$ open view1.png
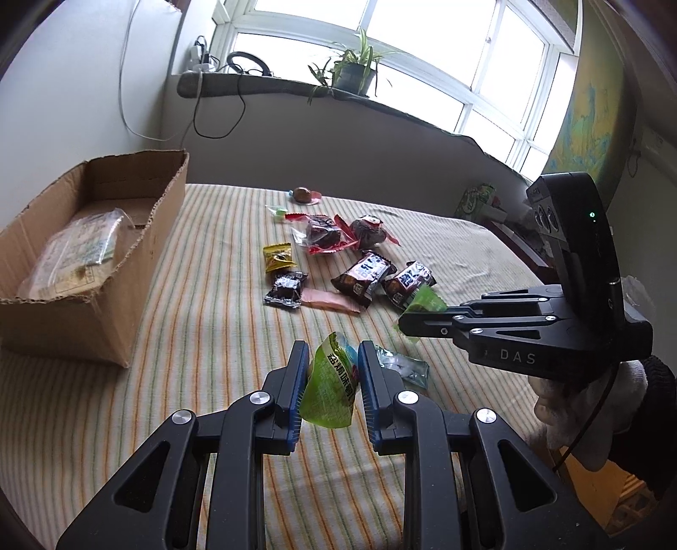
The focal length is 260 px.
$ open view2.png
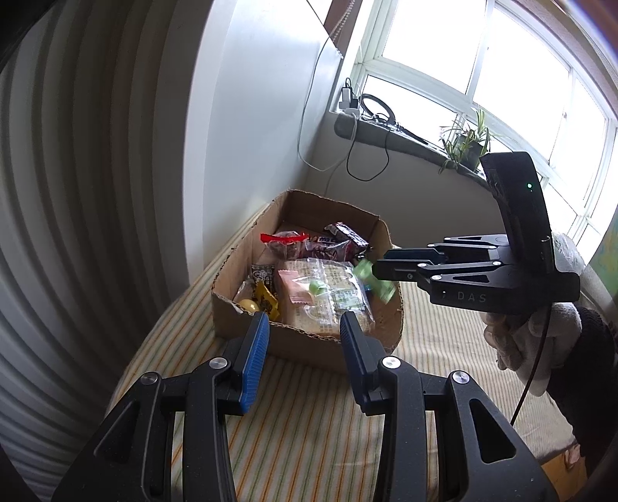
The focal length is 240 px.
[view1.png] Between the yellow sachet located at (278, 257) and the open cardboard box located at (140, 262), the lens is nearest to the open cardboard box.
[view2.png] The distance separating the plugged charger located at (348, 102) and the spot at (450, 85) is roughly 37.6 inches.
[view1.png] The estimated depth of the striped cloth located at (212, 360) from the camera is 5.6 inches.
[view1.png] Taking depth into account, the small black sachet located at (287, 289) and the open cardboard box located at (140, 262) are 4.4 inches apart.
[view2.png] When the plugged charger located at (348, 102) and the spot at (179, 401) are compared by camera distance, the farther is the plugged charger located at (348, 102).
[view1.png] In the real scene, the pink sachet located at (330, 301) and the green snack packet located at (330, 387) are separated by 4.7 inches, point to point.
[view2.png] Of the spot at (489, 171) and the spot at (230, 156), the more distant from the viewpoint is the spot at (230, 156).
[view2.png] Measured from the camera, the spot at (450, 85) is 38.9 inches away.
